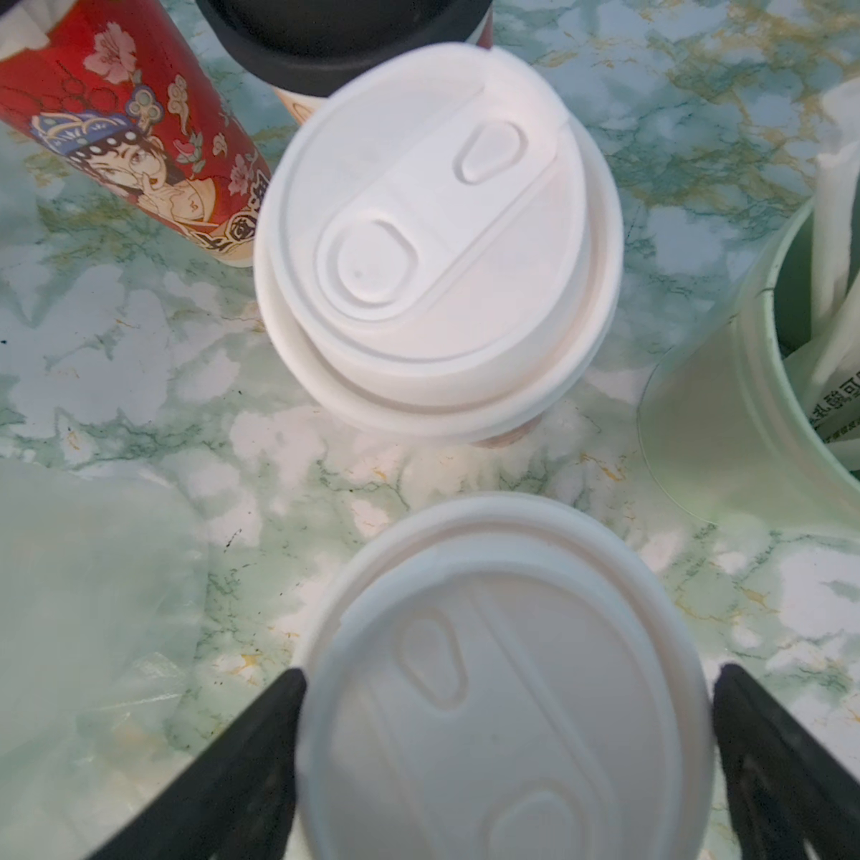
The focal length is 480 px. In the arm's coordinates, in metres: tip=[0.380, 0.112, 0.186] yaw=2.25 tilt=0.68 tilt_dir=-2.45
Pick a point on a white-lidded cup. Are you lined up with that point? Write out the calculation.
White-lidded cup: pixel (438, 240)
Going straight down, the gripper lands at: (499, 694)
Error right in the picture ~ -0.013 m
Error up in the picture ~ 0.089 m
Picture right, in the arm's axes = (cos(yaw), sin(yaw)) = (cos(2.25), sin(2.25)) = (-0.628, 0.778)
Picture up, in the arm's axes = (-sin(yaw), cos(yaw)) = (-0.778, -0.628)
Move = error right * picture right + error up * picture up = -0.013 * (-0.628, 0.778) + 0.089 * (-0.778, -0.628) = (-0.061, -0.066) m
Target = tip + move = (0.380, 0.112) + (-0.061, -0.066) = (0.319, 0.046) m
Distance to move = sqrt((-0.061)**2 + (-0.066)**2) = 0.090 m
Lined up (within 0.02 m)? 0.090 >= 0.02, so no
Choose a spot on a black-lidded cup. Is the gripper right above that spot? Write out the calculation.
Black-lidded cup: pixel (305, 46)
Going straight down, the gripper lands at: (499, 694)
Error right in the picture ~ -0.054 m
Error up in the picture ~ 0.149 m
Picture right, in the arm's axes = (cos(yaw), sin(yaw)) = (cos(2.25), sin(2.25)) = (-0.628, 0.778)
Picture up, in the arm's axes = (-sin(yaw), cos(yaw)) = (-0.778, -0.628)
Move = error right * picture right + error up * picture up = -0.054 * (-0.628, 0.778) + 0.149 * (-0.778, -0.628) = (-0.082, -0.136) m
Target = tip + move = (0.380, 0.112) + (-0.082, -0.136) = (0.298, -0.024) m
Distance to move = sqrt((-0.082)**2 + (-0.136)**2) = 0.159 m
Lined up (within 0.02 m)? 0.159 >= 0.02, so no
